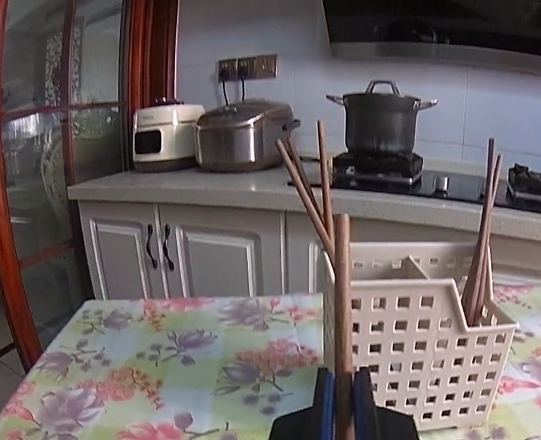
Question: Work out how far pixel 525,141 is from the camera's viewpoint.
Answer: Maybe 1109mm.

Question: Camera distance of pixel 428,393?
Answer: Approximately 277mm.

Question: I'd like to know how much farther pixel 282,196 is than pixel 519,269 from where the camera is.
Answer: Just about 193mm.

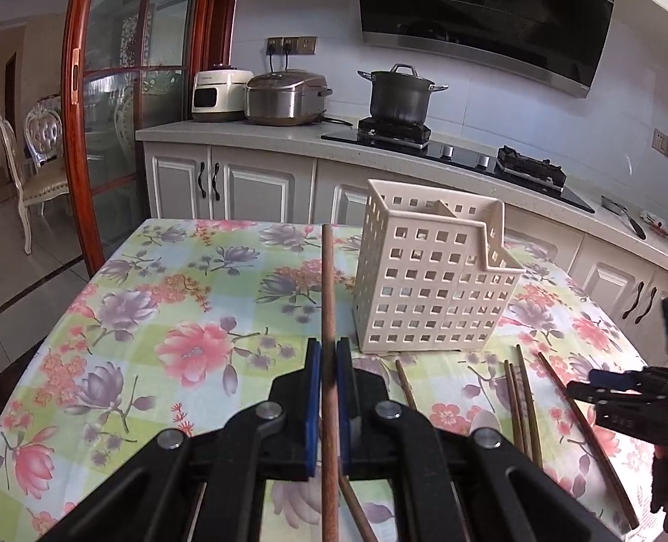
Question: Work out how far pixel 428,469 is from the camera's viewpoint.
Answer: Maybe 57mm.

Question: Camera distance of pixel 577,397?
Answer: Approximately 226mm.

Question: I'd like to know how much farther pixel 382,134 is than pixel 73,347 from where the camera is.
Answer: Just about 686mm.

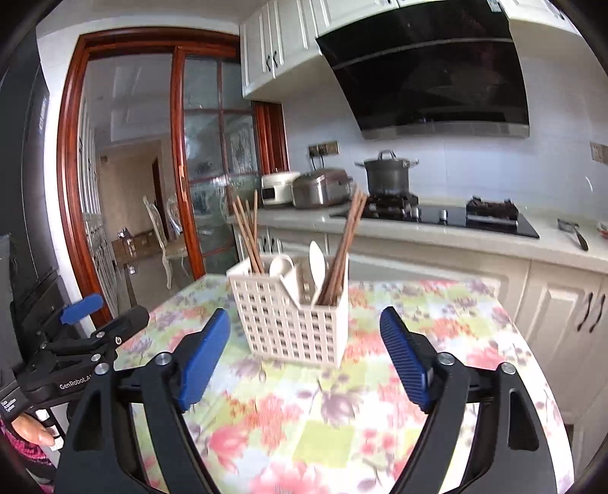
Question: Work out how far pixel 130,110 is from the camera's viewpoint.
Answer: Maybe 2570mm.

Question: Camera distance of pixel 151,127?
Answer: Approximately 3526mm.

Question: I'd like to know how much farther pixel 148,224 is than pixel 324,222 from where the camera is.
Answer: Just about 4008mm.

